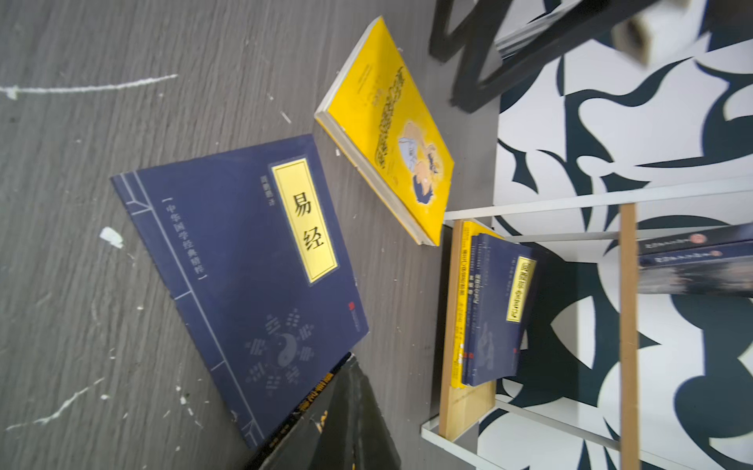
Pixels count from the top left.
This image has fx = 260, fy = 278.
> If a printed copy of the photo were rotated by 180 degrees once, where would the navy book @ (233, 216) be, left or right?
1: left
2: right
2
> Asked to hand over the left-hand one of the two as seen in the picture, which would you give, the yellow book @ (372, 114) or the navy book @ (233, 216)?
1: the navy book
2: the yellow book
1
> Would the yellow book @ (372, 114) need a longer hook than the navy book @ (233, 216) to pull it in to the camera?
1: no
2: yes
2
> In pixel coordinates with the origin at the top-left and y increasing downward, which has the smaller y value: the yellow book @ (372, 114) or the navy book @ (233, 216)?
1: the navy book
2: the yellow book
2
